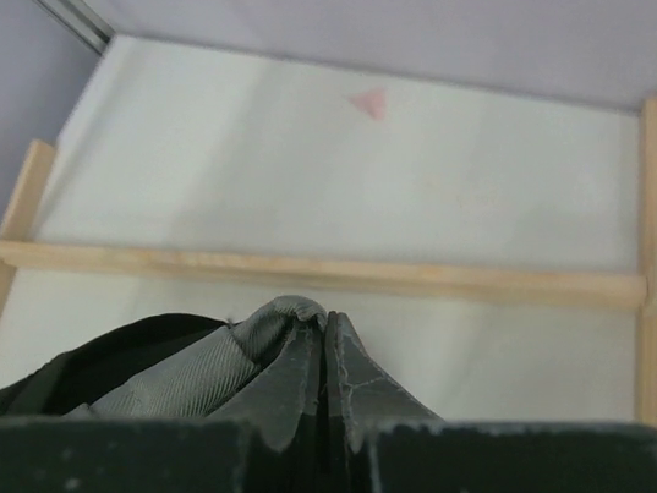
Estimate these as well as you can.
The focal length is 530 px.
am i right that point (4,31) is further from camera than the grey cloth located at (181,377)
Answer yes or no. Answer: Yes
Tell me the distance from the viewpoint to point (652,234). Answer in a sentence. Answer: From the viewpoint of this photo, point (652,234) is 324 mm away.
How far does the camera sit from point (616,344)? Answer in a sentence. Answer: By my estimate, point (616,344) is 321 mm from the camera.
